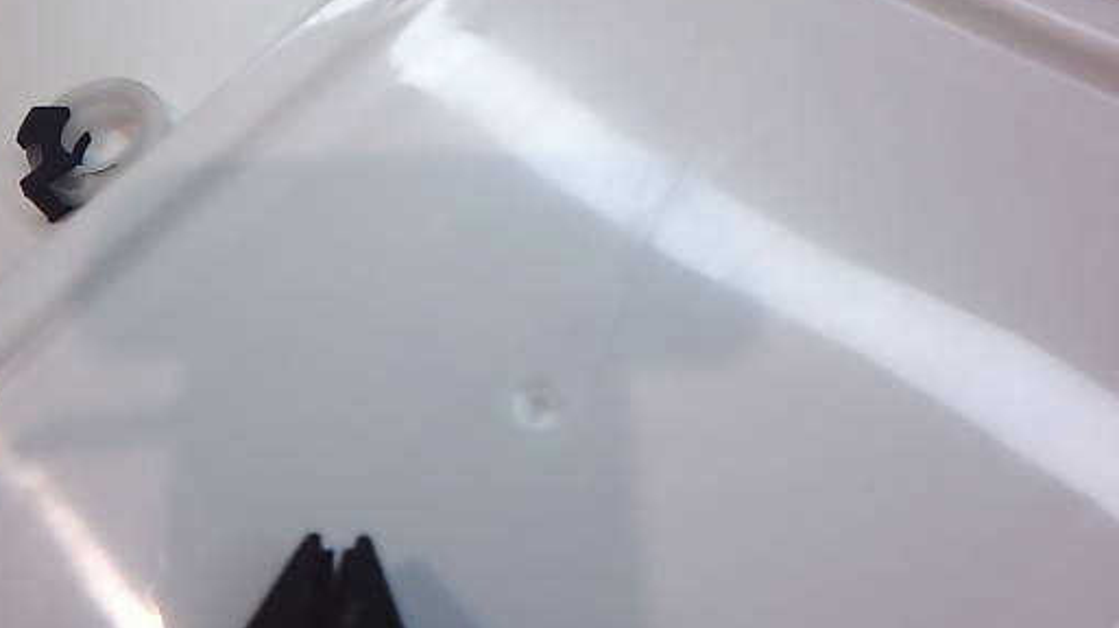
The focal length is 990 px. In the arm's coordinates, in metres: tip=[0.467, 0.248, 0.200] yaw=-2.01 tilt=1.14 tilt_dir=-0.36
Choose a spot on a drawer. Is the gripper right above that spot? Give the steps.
Drawer: at (640, 330)
Where the gripper would land: below the image
Gap right in the image ≈ 0.038 m
Gap up in the image ≈ 0.098 m
Image right, in the arm's axes = (cos(yaw), sin(yaw)) = (cos(-2.01), sin(-2.01)) = (-0.425, -0.905)
Image up, in the arm's axes = (-sin(yaw), cos(yaw)) = (0.905, -0.425)
Move = gap right × image right + gap up × image up = 0.038 × (-0.425, -0.905) + 0.098 × (0.905, -0.425) = (0.073, -0.076) m
New position = tip + move = (0.467, 0.248) + (0.073, -0.076) = (0.540, 0.172) m
Distance to move = √(0.073² + (-0.076)²) = 0.105 m
Lined up (within 0.02 m)? 0.105 ≥ 0.02, so no
